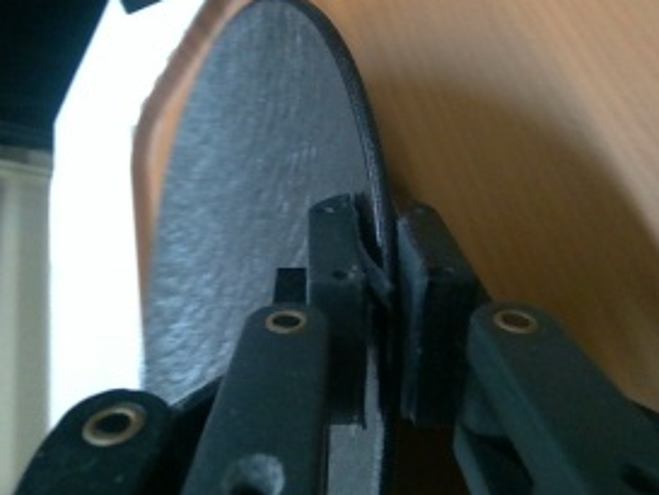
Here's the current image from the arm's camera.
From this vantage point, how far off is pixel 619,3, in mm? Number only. 116
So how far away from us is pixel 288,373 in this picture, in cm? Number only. 6.5
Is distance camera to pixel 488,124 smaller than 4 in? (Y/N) N
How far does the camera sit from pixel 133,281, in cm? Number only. 34.1
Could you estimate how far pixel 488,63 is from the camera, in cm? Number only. 14.1
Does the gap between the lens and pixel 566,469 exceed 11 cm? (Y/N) N
